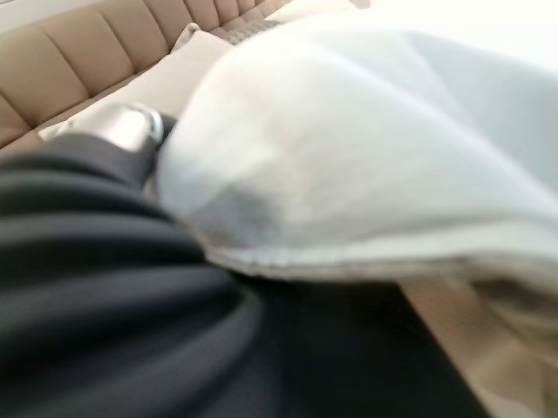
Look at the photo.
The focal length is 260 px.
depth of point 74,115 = 70 centimetres
